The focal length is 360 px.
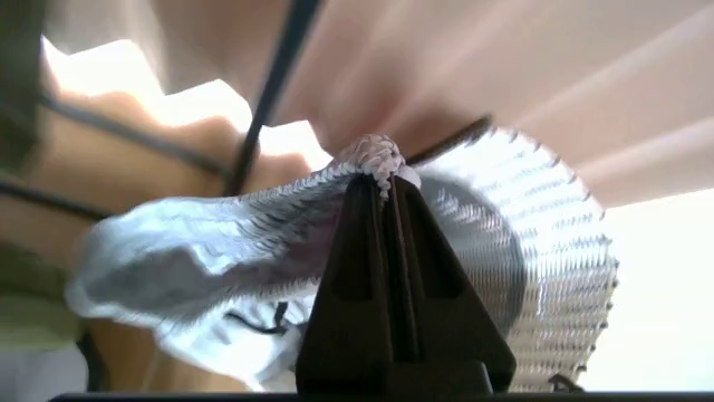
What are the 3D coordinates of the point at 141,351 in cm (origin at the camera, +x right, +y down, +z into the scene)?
(-37.1, 25.9, 61.8)

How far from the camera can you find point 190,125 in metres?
0.678

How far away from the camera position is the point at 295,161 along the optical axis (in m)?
0.755

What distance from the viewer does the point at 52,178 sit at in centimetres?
58.0

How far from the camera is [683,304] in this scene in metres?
0.657

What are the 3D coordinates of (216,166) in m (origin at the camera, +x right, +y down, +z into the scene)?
(-0.264, -0.066, 0.689)

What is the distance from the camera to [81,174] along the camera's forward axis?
1.958ft

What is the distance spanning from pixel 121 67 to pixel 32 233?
313mm

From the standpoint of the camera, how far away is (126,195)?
614 mm

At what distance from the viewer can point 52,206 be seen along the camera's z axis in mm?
569

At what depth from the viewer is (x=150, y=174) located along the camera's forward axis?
63.5 cm

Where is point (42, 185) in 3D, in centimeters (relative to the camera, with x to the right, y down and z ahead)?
(-50.2, -2.5, 57.2)

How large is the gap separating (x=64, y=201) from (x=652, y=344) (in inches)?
42.87

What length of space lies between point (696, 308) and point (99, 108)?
1.119m

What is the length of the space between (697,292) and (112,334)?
40.45 inches

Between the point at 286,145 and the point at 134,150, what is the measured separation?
0.893 feet

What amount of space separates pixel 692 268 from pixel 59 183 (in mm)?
1111

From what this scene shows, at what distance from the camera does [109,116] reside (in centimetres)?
62.7
